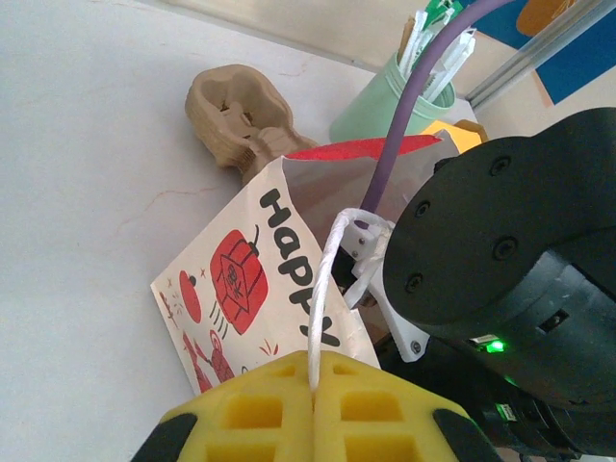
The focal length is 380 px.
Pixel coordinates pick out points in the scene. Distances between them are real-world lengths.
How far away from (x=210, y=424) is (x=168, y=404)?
317 millimetres

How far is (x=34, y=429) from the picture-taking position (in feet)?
0.927

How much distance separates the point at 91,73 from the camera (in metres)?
0.429

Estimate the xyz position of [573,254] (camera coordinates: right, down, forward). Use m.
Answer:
(0.053, 0.005, 0.074)

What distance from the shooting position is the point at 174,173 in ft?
1.407

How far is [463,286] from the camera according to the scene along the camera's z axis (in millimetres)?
91

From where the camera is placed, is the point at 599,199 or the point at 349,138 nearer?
the point at 599,199

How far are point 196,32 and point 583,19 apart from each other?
73.4 cm

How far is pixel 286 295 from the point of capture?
0.546 feet

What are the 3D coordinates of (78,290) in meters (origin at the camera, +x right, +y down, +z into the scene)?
(-0.205, 0.053, 0.334)

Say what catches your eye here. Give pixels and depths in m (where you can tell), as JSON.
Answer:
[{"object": "brown cardboard cup carrier", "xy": [241, 115], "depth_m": 0.462}, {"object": "bag", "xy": [250, 279]}]

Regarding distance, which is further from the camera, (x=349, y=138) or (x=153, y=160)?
(x=349, y=138)

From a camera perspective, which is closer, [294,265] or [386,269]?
[386,269]

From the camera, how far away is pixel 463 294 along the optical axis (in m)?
0.089

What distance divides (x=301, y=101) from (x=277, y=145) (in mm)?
202

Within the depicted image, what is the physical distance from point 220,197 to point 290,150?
9.9 cm

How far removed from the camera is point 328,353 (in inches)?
3.52

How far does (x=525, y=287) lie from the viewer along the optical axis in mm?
78
